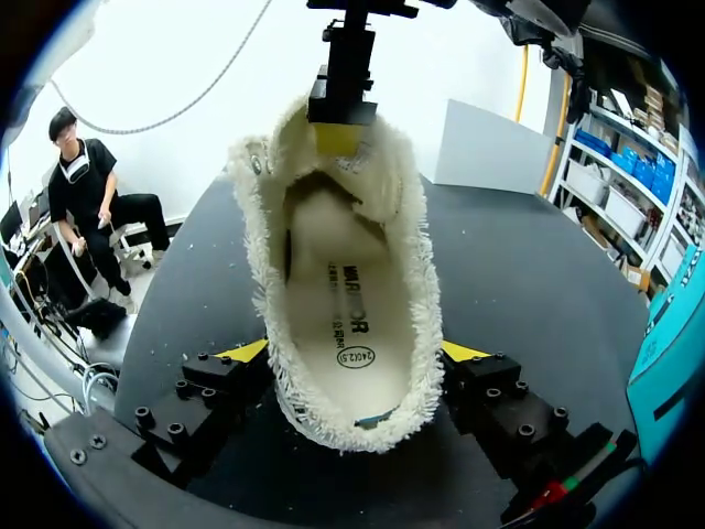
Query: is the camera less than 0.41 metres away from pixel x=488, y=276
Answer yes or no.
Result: Yes.
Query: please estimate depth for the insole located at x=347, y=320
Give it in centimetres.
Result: About 11.6 centimetres.
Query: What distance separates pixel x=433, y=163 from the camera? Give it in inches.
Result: About 12.9 inches.
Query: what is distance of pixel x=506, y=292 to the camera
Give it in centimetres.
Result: About 16.6 centimetres.
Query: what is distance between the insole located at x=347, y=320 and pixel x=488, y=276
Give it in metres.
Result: About 0.140 metres.
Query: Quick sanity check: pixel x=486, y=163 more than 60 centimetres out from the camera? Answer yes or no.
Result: No.
